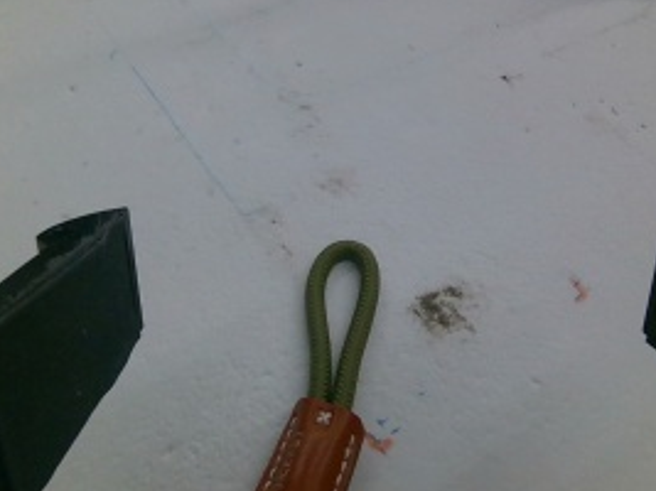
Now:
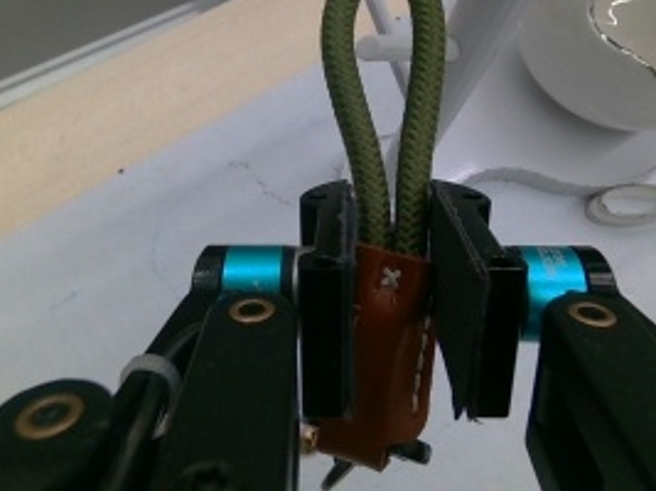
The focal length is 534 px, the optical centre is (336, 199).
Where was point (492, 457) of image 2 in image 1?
[439, 85]
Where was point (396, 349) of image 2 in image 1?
moved
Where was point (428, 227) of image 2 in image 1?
out of view
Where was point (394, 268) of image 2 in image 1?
moved
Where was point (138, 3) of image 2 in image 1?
hidden
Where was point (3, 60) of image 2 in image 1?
hidden
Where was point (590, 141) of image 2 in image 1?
out of view
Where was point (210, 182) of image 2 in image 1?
out of view
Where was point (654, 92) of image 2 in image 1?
out of view
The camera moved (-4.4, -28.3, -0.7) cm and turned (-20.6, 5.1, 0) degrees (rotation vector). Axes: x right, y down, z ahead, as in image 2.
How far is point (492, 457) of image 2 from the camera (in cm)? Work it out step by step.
Match in image 1: (439, 85)
Lens distortion: small
Without the rotation = (439, 85) rotated by (20.6, -5.1, 0) degrees = (402, -140)
Parallax in y = -140 − 457 = -597 px
Pixels from centre = -140 − 199 = -339 px
Depth = (focal length × move down − pixels from centre × move ahead) / parallax = (534 × (-28.3) − (-339) × (-0.7)) / (-597) = (-15112.2 − 237.3) / (-597) = -15349.5 / (-597) = 25.7 cm
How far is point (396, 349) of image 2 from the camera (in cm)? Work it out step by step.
Match in image 1: it moved, so can't triangulate
Depth ≈ 9.3 cm
